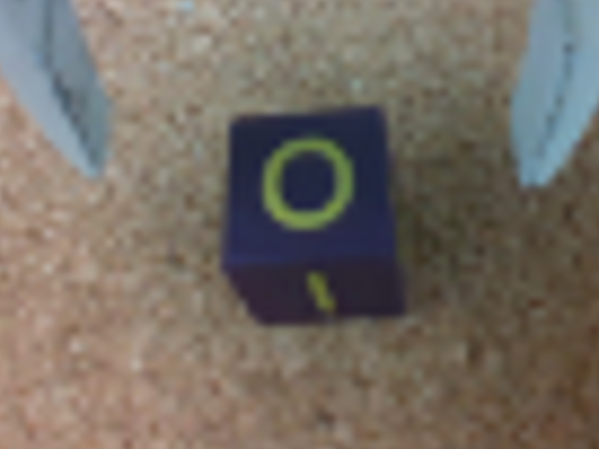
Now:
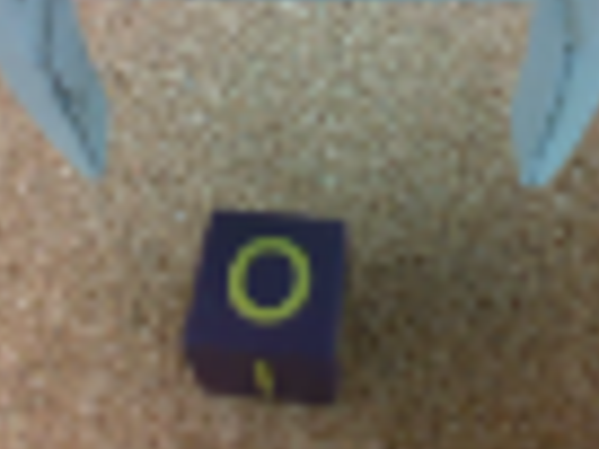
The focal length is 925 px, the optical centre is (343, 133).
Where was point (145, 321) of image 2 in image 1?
[182, 262]
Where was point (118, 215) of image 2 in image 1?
[136, 158]
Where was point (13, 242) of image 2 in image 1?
[27, 205]
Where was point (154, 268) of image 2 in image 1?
[182, 205]
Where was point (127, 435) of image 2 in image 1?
[185, 384]
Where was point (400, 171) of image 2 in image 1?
[431, 60]
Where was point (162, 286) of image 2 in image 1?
[195, 222]
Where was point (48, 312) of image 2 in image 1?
[77, 272]
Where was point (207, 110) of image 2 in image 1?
[211, 33]
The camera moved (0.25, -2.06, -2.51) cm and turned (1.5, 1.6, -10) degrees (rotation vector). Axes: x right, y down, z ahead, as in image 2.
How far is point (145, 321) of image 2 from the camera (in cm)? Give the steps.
In image 1: (182, 262)
Lens distortion: small
With the camera's turn undone = (182, 262) rotated by (-1.5, -1.6, 10) degrees = (132, 255)
Parallax in y = 255 - 321 = -66 px
Pixels from centre = 255 - 133 = 122 px
Depth = (focal length * move down - pixels from centre * move ahead) / parallax = (925 * (-2.06) - 122 * (-2.51)) / (-66) = (-1905.5 - (-306.22)) / (-66) = -1599.28 / (-66) = 24.2 cm
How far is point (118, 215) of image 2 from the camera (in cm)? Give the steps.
In image 1: (136, 158)
Lens distortion: small
With the camera's turn undone = (136, 158) rotated by (-1.5, -1.6, 10) degrees = (105, 144)
Parallax in y = 144 - 215 = -71 px
Pixels from centre = 144 - 133 = 11 px
Depth = (focal length * move down - pixels from centre * move ahead) / parallax = (925 * (-2.06) - 11 * (-2.51)) / (-71) = (-1905.5 - (-27.61)) / (-71) = -1877.89 / (-71) = 26.4 cm
